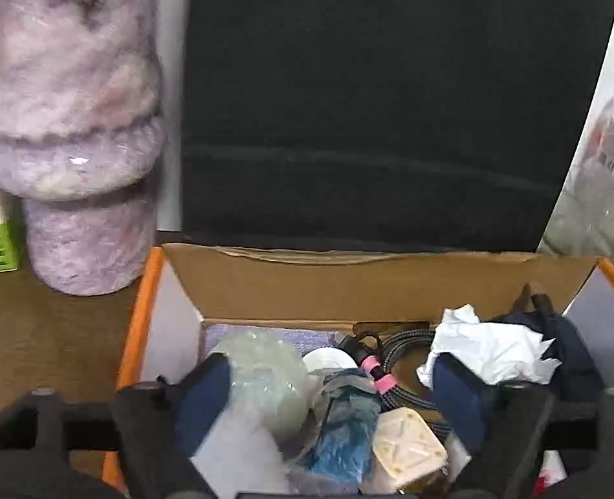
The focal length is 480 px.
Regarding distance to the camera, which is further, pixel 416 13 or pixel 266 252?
pixel 266 252

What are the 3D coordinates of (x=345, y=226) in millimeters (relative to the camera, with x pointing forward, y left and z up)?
(320, -26, 15)

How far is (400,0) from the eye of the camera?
0.238 metres

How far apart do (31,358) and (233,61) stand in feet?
0.780

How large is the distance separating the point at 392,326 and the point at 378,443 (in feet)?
0.395

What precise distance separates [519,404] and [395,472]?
15.0 cm

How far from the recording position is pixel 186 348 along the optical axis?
29.1 cm

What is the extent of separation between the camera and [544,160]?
290mm

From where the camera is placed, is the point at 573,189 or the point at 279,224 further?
the point at 573,189

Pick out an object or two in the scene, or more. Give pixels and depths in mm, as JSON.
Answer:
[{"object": "black paper bag", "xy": [389, 68], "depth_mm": 261}, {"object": "orange-edged cardboard box", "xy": [389, 266], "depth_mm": 314}, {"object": "purple vase", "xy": [70, 112], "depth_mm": 250}, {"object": "crumpled white tissue", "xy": [485, 343], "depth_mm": 264}, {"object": "blue crumpled wrapper", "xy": [347, 432], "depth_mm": 227}]

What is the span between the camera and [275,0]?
0.773 ft

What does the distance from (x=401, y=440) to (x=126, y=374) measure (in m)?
0.142

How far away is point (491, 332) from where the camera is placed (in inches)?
10.38

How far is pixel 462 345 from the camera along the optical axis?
26.8 centimetres

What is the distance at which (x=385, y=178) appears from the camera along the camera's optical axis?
30.1 centimetres

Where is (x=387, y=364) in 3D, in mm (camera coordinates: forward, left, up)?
(300, -51, -73)

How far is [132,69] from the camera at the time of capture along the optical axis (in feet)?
0.867

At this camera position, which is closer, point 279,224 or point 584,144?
point 279,224
